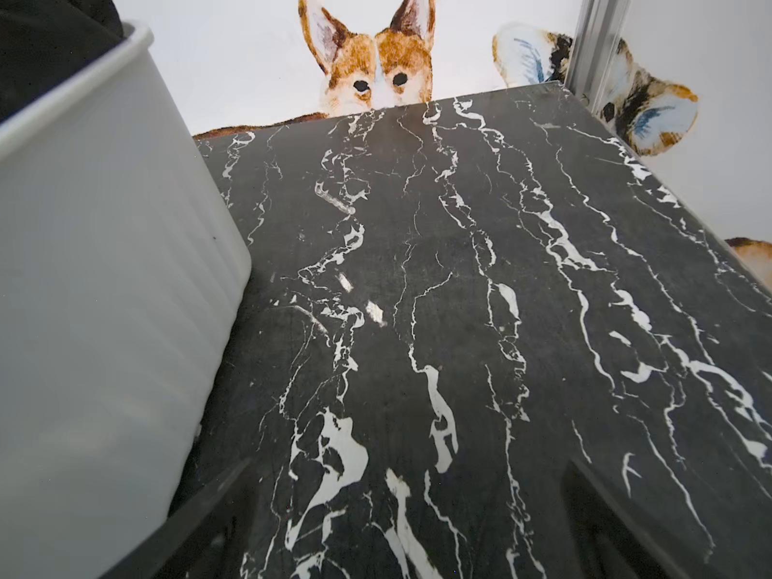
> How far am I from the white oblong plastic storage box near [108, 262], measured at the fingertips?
Approximately 13.4 cm
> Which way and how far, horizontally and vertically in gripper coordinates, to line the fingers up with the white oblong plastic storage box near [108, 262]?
Left by 11.6 cm and up by 4.3 cm
